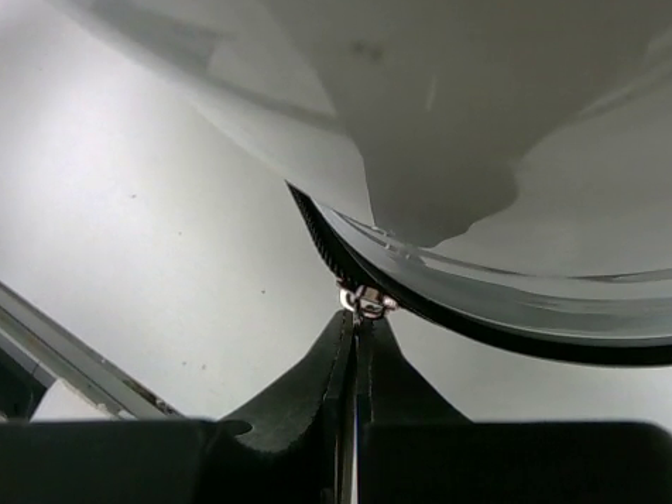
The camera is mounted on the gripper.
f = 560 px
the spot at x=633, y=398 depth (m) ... 0.195
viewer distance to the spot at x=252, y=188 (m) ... 0.305
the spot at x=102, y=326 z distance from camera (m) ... 0.333
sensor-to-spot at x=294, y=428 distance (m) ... 0.075
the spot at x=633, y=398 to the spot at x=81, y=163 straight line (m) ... 0.349
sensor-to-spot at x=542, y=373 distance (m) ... 0.212
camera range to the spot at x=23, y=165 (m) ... 0.408
